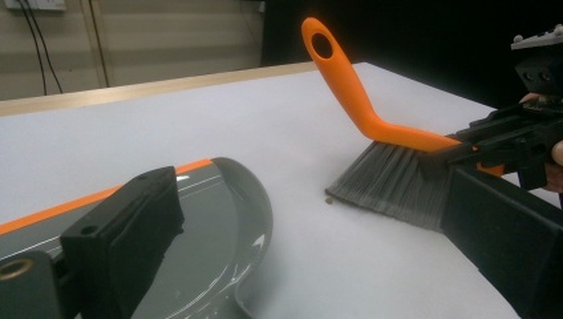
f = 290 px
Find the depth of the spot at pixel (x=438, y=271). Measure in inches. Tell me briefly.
8.4 in.
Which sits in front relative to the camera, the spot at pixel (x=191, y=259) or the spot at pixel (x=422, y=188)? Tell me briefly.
The closer one is the spot at pixel (x=191, y=259).
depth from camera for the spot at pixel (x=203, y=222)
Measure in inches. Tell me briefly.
Approximately 8.7 in.
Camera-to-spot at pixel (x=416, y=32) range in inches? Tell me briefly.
36.3 in, roughly.
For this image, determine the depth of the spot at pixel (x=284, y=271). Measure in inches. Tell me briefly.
Close to 7.8 in.
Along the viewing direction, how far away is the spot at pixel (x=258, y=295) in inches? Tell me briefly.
Looks like 7.1 in.
